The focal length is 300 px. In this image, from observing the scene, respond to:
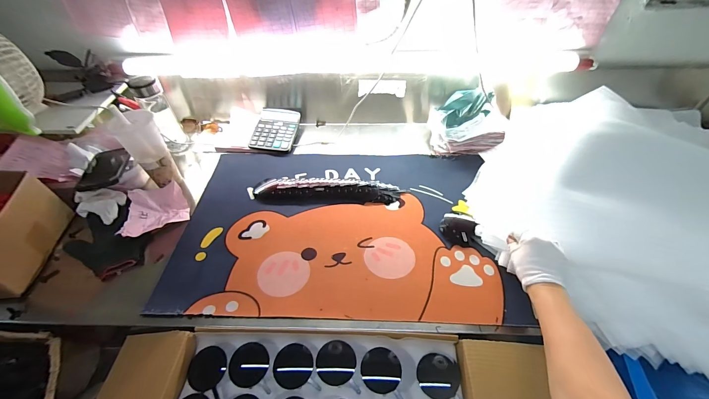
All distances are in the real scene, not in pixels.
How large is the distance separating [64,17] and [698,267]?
141.0cm

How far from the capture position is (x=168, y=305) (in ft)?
1.730

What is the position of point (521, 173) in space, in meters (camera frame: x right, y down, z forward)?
(0.377, -0.058, 0.672)

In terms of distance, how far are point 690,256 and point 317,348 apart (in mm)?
611

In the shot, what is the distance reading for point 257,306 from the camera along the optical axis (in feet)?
1.731

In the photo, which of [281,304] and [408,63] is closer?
[281,304]

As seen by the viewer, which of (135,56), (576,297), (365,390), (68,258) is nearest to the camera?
(365,390)

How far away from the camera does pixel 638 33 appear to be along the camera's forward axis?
2.241ft

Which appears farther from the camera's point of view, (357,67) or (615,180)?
(357,67)

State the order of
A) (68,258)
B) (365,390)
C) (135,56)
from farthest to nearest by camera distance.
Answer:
(135,56), (68,258), (365,390)

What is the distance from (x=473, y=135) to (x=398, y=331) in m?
0.518

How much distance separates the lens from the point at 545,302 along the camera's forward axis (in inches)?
17.33

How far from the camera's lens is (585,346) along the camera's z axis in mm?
369

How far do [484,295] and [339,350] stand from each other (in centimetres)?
29.7

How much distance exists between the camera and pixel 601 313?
489 millimetres

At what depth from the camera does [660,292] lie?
18.23 inches

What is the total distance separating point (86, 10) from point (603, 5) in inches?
46.77

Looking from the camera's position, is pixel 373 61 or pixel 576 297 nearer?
pixel 576 297

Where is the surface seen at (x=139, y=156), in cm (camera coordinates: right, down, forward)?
(-48.9, -9.8, 67.7)

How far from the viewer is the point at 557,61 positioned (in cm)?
83.9

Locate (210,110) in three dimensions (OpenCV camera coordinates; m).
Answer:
(-0.471, -0.291, 0.972)

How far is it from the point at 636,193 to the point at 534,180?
16.9 centimetres

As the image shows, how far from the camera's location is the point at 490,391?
1.411 feet
